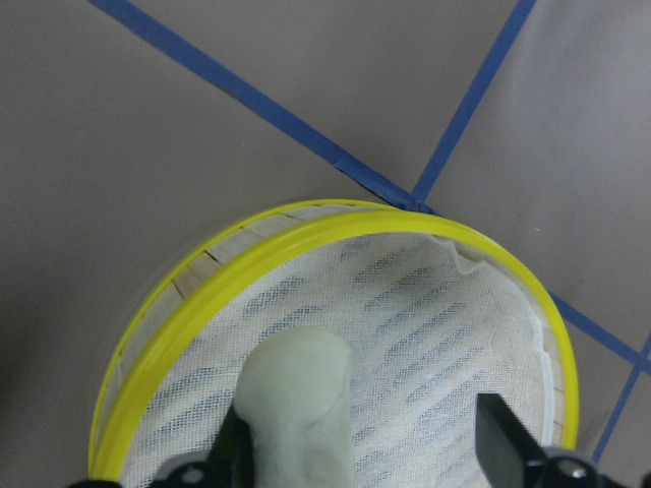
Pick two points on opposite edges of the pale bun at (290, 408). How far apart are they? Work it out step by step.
Physical size ≈ 3.6 cm
Opposite edges: (234, 409), (350, 407)
Size in the image = √((350 - 234)² + (409 - 407)²) = 116 px
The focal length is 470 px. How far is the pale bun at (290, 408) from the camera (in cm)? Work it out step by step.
Distance = focal length × physical size / size in the image = 470 × 3.6 / 116 = 14.6 cm
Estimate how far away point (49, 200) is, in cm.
18.6
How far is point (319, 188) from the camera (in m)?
0.232
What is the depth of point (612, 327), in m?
0.337
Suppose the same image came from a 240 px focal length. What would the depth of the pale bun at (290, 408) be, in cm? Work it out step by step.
Distance = focal length × physical size / size in the image = 240 × 3.6 / 116 = 7.4 cm
